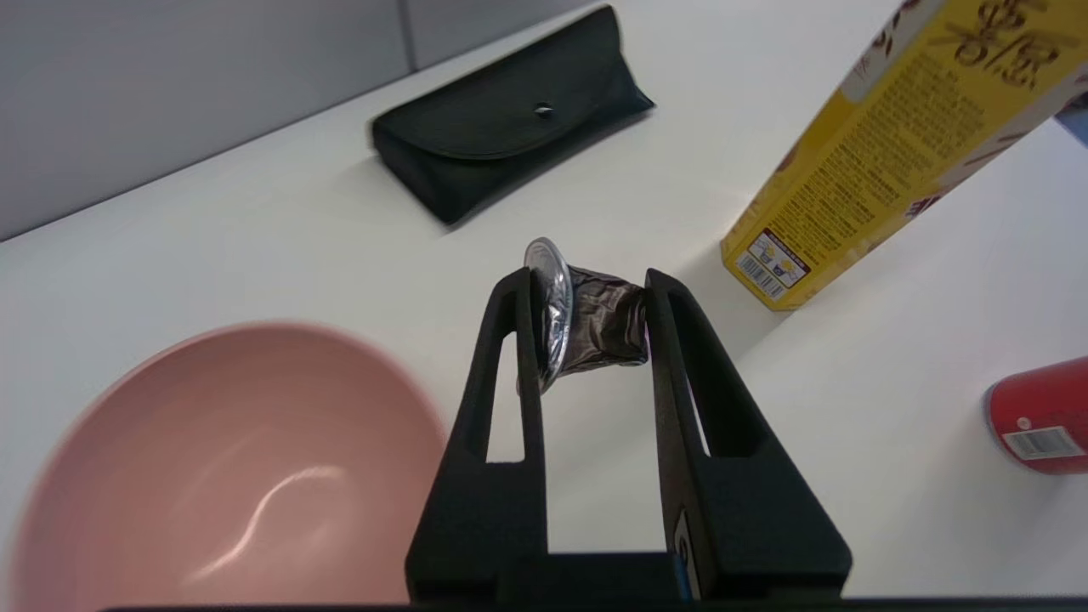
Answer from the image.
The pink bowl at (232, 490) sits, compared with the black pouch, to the left in the photo.
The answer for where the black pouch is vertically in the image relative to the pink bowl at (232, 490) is up.
